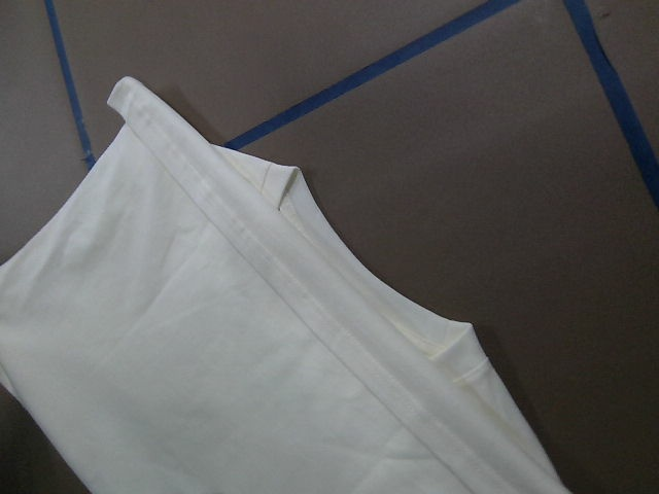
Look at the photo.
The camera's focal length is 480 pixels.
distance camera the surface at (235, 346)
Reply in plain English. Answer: Roughly 0.36 meters.
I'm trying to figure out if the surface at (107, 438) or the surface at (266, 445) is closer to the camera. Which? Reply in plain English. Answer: The surface at (266, 445) is closer to the camera.
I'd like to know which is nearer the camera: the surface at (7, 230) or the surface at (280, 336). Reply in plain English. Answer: It's the surface at (280, 336).
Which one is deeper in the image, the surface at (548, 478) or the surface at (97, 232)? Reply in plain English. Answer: The surface at (97, 232), it's more distant.
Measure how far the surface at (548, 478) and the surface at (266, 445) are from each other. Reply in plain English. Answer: About 0.19 meters apart.
